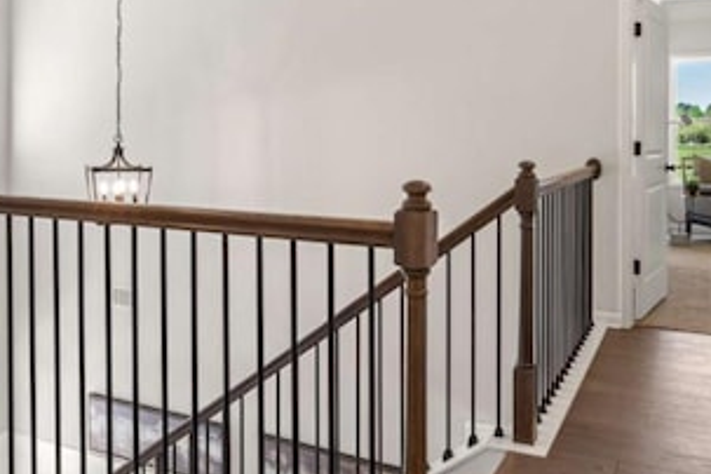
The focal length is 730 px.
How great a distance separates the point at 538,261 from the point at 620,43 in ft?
5.32

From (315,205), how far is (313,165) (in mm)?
286

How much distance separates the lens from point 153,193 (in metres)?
6.04

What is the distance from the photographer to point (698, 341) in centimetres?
408

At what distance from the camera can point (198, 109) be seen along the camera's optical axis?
5.74 meters

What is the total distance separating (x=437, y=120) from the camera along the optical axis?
186 inches

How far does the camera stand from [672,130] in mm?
8197

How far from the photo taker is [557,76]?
4.28m

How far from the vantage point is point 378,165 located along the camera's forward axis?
4985 millimetres

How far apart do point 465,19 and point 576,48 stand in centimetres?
73

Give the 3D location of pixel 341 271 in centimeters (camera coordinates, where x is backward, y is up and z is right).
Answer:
(-516, -21, -10)

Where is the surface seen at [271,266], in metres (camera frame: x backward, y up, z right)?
(-5.57, -0.19, -0.63)

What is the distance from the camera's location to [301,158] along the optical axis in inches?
208

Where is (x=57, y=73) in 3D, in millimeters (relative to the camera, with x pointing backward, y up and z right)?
(-6397, 1460, -2638)

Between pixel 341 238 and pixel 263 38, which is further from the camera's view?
pixel 263 38

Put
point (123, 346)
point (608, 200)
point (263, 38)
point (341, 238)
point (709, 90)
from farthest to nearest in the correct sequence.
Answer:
point (709, 90), point (123, 346), point (263, 38), point (608, 200), point (341, 238)

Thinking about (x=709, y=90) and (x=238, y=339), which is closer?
(x=238, y=339)

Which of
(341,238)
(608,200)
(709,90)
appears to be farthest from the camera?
(709,90)

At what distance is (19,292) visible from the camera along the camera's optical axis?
22.2 feet

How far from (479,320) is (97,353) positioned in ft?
11.9

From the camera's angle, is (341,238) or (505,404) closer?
(341,238)

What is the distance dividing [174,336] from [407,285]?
4.66 metres

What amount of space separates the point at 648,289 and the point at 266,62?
3080 mm
